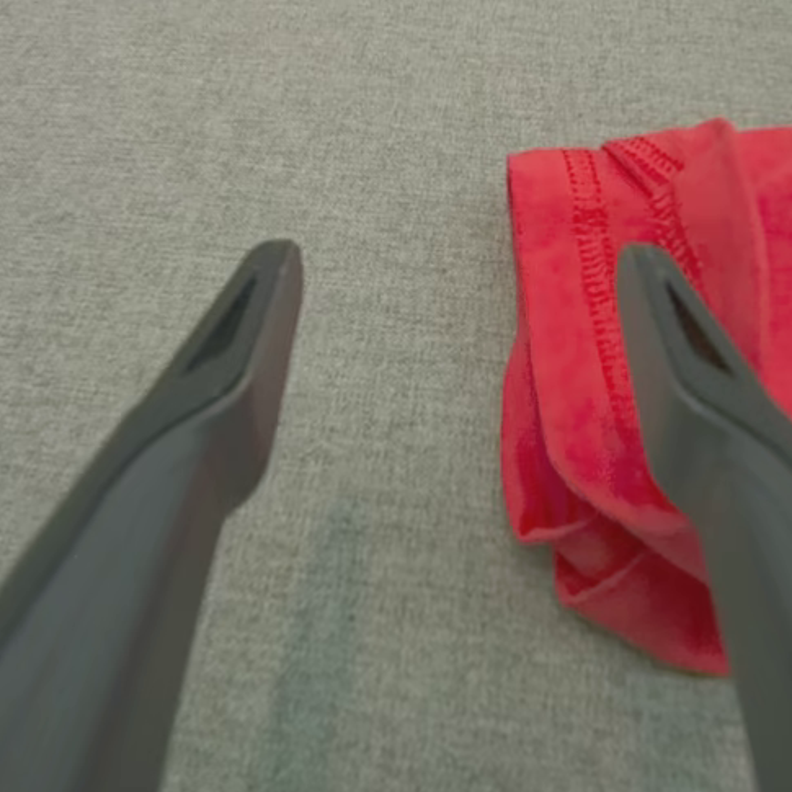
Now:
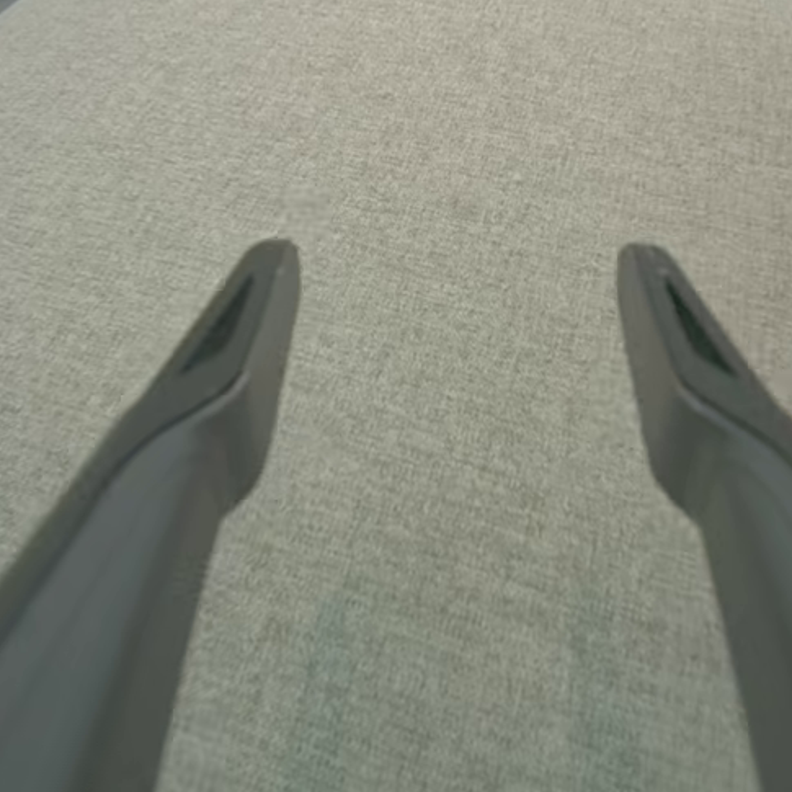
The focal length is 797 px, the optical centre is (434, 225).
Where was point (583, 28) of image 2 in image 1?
[333, 84]
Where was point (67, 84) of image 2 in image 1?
out of view
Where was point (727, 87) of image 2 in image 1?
[508, 147]
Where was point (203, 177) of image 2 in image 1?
out of view
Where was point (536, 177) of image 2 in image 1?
hidden
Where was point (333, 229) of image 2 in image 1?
out of view
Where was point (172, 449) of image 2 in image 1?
on the gripper
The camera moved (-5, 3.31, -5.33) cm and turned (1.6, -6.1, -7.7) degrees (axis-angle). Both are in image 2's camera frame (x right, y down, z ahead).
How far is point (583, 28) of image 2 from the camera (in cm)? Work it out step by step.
In image 1: (333, 84)
Lens distortion: small
Without the rotation = (333, 84) rotated by (-1.6, 6.1, 7.7) degrees = (436, 101)
Disparity in x = 436 - 583 = -147 px
Pixels from centre = 436 - 434 = 2 px
Depth = (focal length · move right - pixels from centre · move ahead) / disparity = (797 · (-5) - 2 · (-5.33)) / (-147) = (-3985 - (-10.66)) / (-147) = -3974.34 / (-147) = 27.0 cm
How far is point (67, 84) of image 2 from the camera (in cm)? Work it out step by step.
In image 1: out of view, so can't triangulate
Depth by eye ≈ 25.8 cm
